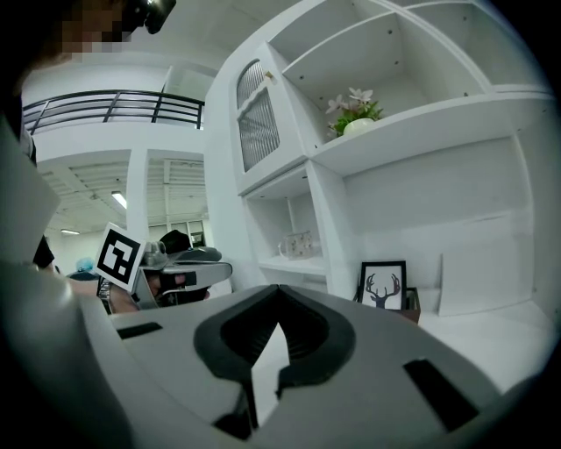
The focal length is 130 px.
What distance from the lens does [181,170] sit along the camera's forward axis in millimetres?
2103

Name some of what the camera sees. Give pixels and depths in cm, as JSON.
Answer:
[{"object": "cup", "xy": [298, 244], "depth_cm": 38.5}]

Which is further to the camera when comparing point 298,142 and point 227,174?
point 227,174

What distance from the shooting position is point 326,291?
0.52 metres

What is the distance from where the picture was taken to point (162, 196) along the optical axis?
277.1 cm

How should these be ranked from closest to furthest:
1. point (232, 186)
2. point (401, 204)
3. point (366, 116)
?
point (366, 116) < point (401, 204) < point (232, 186)

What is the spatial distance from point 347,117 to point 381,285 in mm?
517

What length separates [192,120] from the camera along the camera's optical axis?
1.76 metres

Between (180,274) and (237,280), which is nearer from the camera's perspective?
(180,274)

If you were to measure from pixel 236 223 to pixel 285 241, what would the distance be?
720 millimetres

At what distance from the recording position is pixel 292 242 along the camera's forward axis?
0.39 metres

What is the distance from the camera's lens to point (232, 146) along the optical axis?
0.47 meters

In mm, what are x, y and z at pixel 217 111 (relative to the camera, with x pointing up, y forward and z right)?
(1290, 1192, -742)

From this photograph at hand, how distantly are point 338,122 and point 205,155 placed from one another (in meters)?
1.83

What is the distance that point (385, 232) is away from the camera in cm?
37.4

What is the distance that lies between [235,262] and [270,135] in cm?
108.8

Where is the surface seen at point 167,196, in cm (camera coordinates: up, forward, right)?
(67.0, 284.5, -300.5)

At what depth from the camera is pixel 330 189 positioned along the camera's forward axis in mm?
320
